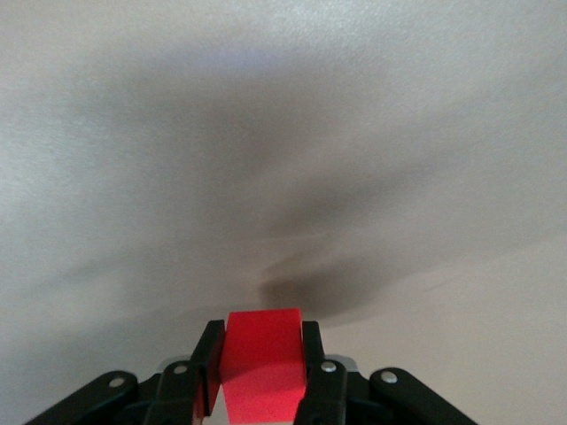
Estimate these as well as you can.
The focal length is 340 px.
Operator: What is the depth value of the spot at pixel (x=242, y=135)? Reply in plain English.
Robot: Maybe 15.2 centimeters.
Operator: When you look at this photo, can you tell me which of the two, the spot at pixel (x=425, y=108) or the spot at pixel (x=135, y=378), is positioned farther away from the camera that took it? Reply in plain English.
Robot: The spot at pixel (x=425, y=108), it's more distant.
Operator: Give me the range from the camera to the red cube at (x=263, y=363). Reply in plain English.
Robot: Roughly 14.0 centimeters.
Operator: In terms of depth, which comes first from the camera: the spot at pixel (x=81, y=160) or the spot at pixel (x=89, y=397)? Reply in plain English.
Robot: The closer one is the spot at pixel (x=89, y=397).
Operator: What's the depth of the spot at pixel (x=118, y=43) in this frame? Reply in plain English.
Robot: Its depth is about 13.5 centimeters.
Operator: Camera distance of the spot at pixel (x=407, y=106)? Reply in plain English.
Robot: Roughly 14.8 centimeters from the viewpoint.
